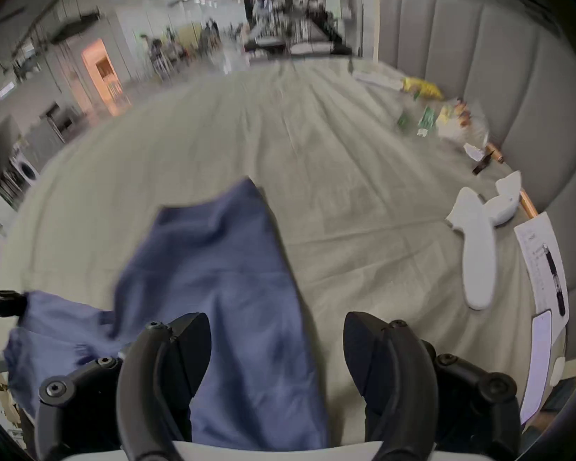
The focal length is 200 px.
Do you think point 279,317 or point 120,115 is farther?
point 120,115

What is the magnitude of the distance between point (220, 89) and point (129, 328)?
574 millimetres

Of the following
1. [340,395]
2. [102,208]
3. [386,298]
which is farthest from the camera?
[102,208]

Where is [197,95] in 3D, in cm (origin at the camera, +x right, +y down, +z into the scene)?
(-25.2, -38.5, 44.3)

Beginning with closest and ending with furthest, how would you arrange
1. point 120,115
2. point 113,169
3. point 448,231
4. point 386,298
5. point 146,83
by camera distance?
point 386,298
point 448,231
point 113,169
point 120,115
point 146,83

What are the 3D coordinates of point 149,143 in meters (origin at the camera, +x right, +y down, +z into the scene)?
(-0.283, -0.181, 0.320)

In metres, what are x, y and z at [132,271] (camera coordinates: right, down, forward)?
(-0.168, 0.045, 0.170)

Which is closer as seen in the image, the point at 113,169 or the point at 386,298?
the point at 386,298

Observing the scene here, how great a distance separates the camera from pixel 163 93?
0.548 meters

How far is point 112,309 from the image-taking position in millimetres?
150

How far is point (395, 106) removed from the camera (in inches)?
12.28

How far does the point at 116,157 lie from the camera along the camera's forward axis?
0.316m

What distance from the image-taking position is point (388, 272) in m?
0.163

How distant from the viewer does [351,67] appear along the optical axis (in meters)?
0.478

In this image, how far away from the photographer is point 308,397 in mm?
112

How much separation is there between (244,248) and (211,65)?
14.639 feet

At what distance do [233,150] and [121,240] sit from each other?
7.90 inches

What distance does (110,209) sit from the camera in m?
0.229

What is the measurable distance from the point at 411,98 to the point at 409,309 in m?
0.453

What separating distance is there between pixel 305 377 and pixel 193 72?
175.19 inches

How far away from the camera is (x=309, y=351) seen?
13.4 centimetres

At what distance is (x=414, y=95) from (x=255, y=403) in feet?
2.000
